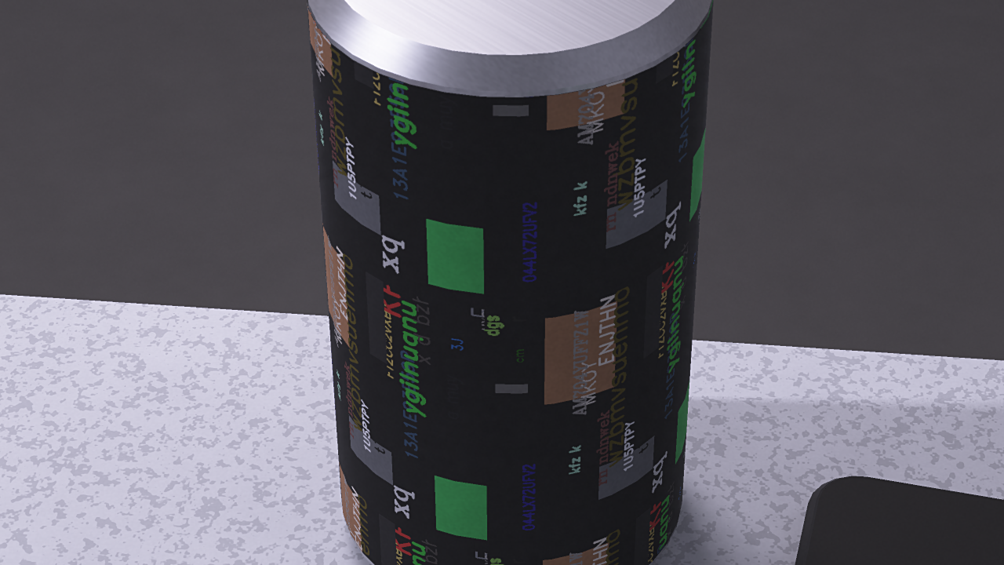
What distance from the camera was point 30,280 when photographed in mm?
1482

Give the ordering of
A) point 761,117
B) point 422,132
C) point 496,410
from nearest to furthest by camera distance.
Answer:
point 422,132
point 496,410
point 761,117

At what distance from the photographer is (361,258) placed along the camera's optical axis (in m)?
0.366

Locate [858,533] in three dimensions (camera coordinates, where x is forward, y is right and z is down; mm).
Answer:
(413, 67, 47)

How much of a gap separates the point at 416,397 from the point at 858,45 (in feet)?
4.526

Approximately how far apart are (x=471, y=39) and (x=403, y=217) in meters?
0.033

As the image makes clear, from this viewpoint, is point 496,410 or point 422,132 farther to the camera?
point 496,410

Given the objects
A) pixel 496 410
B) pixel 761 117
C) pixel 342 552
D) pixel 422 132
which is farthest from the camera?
pixel 761 117

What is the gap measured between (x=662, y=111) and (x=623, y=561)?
0.097 metres

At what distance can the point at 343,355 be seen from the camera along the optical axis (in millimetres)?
388

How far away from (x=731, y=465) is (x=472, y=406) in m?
0.086

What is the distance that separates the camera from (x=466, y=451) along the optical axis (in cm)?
37.9

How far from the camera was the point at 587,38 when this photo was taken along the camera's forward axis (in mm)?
337

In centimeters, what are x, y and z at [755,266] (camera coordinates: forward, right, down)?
(149.0, 17.1, -1.1)

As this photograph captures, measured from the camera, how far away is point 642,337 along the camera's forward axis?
37.3 cm

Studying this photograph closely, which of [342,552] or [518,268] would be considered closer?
[518,268]

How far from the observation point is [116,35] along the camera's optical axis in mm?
1726

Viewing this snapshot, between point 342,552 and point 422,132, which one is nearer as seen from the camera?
point 422,132

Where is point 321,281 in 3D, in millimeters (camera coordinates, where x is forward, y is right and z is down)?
(1480, -121, -1)

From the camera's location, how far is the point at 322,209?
1.238 ft

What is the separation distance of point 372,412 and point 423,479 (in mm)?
15

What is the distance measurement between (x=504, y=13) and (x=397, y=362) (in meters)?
0.066

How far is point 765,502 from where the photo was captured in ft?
1.416
